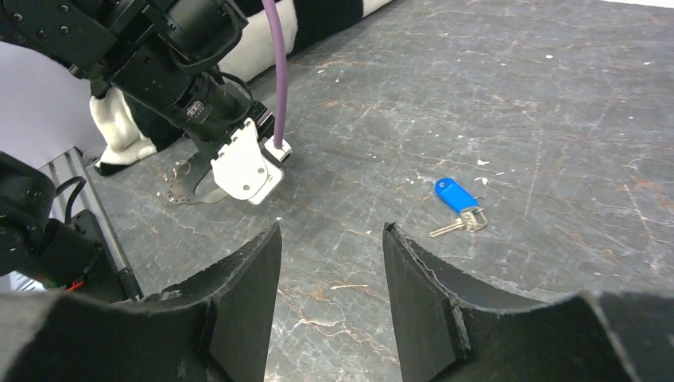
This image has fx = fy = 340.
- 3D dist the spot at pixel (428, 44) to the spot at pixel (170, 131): 41.6 centimeters
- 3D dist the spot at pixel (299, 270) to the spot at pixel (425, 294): 26.7 centimeters
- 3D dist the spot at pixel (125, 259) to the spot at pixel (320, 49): 44.7 centimeters
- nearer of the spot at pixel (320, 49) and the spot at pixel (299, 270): the spot at pixel (299, 270)
